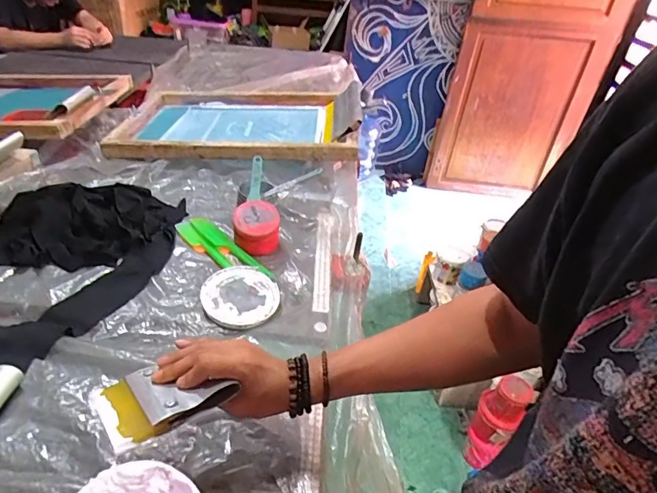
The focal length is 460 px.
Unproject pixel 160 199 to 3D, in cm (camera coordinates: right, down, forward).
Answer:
(-39.8, -11.0, 105.7)

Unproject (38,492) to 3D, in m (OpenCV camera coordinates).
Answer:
(-0.325, 0.275, 0.490)

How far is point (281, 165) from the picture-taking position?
119.2 cm

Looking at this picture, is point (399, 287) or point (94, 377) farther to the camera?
point (399, 287)

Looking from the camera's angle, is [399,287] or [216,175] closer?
[216,175]

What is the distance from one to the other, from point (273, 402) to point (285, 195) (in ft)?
2.156

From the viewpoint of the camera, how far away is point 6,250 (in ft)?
2.684

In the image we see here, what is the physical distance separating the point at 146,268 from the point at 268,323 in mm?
259

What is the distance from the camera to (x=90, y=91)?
4.148 ft

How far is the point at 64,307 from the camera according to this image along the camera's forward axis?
2.422 feet

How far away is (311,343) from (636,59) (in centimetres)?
165.2

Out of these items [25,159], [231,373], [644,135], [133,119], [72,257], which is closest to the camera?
[644,135]

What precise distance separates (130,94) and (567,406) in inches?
73.69

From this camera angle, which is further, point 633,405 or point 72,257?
point 72,257

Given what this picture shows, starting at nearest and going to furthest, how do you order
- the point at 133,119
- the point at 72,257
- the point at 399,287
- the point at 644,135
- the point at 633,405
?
the point at 633,405, the point at 644,135, the point at 72,257, the point at 133,119, the point at 399,287

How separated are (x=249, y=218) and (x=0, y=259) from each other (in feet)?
1.541

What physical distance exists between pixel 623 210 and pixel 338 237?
78.8 centimetres

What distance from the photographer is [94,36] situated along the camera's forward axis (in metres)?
2.380

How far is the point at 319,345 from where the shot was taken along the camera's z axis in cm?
73.4

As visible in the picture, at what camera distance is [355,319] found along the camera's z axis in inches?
32.08

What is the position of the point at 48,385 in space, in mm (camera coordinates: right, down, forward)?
(-390, 193, 610)

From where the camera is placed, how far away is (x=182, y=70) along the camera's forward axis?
6.410 ft

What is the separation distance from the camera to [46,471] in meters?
0.513
